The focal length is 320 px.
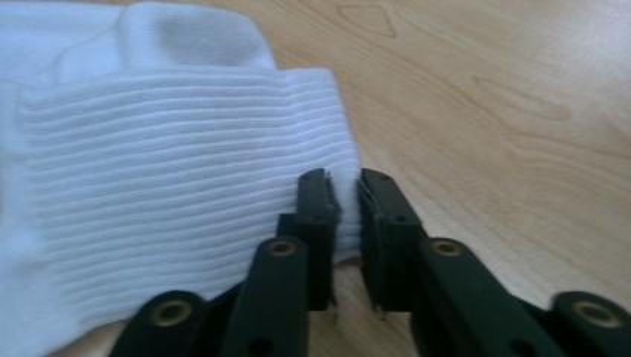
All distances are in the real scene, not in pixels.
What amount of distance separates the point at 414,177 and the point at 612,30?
0.104 metres

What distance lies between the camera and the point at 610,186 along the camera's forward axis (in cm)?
10.8

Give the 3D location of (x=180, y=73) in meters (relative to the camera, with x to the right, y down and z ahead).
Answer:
(-0.038, -0.029, 0.091)

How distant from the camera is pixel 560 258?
0.334 feet

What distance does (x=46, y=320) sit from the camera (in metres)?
0.084

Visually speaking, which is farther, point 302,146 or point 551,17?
point 551,17

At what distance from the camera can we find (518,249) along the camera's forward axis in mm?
104

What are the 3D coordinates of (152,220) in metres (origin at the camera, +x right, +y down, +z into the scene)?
(-0.044, 0.012, 0.088)

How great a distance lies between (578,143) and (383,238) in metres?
0.093

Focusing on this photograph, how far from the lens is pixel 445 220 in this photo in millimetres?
110

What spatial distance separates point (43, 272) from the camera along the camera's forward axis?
0.086 metres

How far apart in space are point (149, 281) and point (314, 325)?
5.1 centimetres

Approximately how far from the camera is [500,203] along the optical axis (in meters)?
0.110

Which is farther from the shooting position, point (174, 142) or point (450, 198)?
point (450, 198)

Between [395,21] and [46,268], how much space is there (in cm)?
15.4

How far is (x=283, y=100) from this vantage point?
99 mm

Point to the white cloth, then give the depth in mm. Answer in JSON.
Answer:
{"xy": [170, 179], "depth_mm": 88}

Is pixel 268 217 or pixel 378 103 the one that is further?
pixel 378 103
